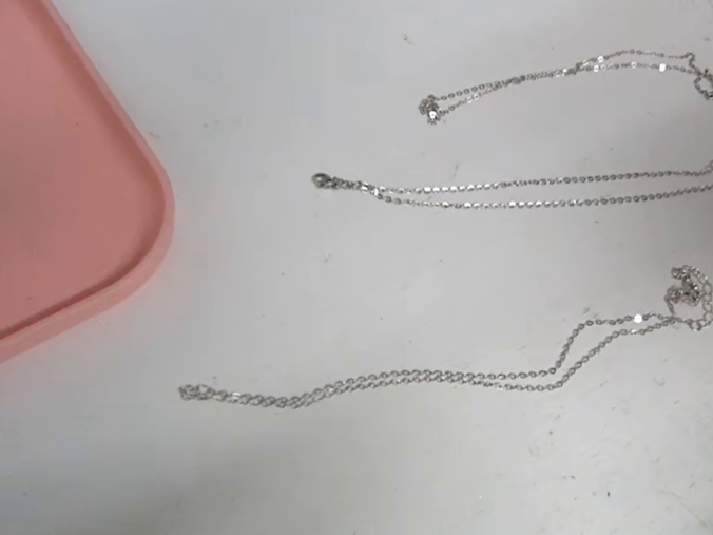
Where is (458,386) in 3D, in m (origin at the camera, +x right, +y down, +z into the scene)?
(0.035, 0.037, 0.232)

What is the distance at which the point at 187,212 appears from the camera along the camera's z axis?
26.3cm

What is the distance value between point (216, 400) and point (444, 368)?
0.072m

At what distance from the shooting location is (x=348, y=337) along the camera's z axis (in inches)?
9.46

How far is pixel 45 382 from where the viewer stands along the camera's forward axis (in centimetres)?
22.9

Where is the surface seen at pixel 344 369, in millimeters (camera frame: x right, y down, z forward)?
(-2, 32, 234)

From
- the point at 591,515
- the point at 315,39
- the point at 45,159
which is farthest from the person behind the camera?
the point at 315,39

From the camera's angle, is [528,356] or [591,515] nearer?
[591,515]

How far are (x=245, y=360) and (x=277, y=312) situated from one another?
0.019 metres

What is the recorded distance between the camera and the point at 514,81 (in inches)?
12.03

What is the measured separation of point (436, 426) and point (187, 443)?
0.075 metres

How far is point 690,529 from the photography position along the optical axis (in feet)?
0.683

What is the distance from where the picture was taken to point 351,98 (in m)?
0.295

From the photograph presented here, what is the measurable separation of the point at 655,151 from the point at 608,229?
0.049 meters

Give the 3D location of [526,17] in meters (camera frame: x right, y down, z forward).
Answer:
(0.080, -0.106, 0.327)

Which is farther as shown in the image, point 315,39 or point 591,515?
point 315,39

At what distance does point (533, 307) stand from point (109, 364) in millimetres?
139

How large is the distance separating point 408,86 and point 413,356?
0.379ft

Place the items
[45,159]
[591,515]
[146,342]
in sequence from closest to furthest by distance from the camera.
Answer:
1. [591,515]
2. [146,342]
3. [45,159]

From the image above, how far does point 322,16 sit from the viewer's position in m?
0.318

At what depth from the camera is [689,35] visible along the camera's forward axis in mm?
330

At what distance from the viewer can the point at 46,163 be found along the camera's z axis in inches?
10.48

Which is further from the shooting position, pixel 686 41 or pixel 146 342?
pixel 686 41
